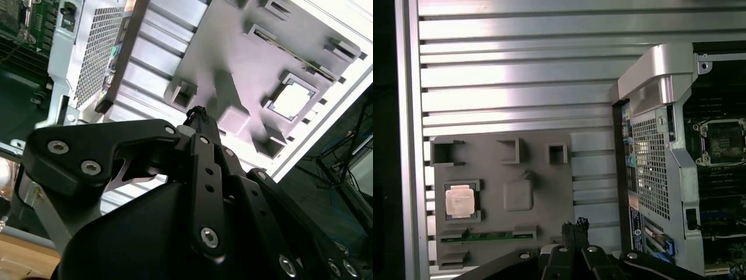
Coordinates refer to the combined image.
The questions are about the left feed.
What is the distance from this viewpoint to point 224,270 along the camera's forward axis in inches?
2.53

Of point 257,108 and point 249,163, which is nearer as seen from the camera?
point 257,108

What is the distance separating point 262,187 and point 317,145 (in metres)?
1.458

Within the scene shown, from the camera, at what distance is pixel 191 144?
116mm

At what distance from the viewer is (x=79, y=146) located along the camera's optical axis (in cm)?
8.1

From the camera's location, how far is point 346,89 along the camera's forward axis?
1.175 feet

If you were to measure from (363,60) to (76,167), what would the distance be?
41.3 centimetres

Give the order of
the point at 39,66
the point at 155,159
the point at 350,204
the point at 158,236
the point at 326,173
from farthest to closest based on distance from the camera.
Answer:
the point at 326,173
the point at 350,204
the point at 39,66
the point at 155,159
the point at 158,236

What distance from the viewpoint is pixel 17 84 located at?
1.139ft

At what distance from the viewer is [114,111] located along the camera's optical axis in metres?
0.400

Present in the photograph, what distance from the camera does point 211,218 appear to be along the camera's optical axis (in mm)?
72

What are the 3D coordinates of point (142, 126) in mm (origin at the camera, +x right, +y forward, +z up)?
(-20, 109, 6)

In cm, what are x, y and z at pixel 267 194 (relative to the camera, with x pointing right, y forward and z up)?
(3.9, 11.1, -2.7)

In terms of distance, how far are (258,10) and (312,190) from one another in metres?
1.541

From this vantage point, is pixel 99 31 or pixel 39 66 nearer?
pixel 99 31

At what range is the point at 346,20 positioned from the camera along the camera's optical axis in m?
0.308

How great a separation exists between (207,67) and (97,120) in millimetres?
178
